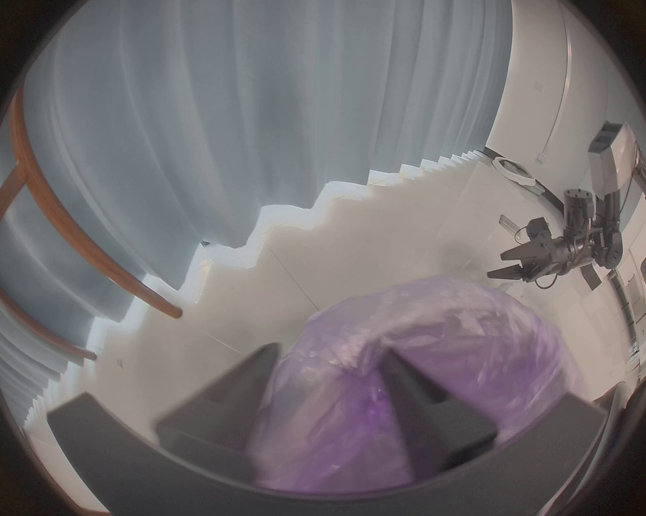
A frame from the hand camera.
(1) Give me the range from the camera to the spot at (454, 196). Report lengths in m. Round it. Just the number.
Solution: 0.62
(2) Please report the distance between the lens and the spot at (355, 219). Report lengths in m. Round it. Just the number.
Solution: 0.52
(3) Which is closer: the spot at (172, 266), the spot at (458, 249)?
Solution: spot at (172, 266)
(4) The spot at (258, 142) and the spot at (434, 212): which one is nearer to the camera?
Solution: spot at (258, 142)
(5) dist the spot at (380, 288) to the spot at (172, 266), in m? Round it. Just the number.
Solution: 0.47
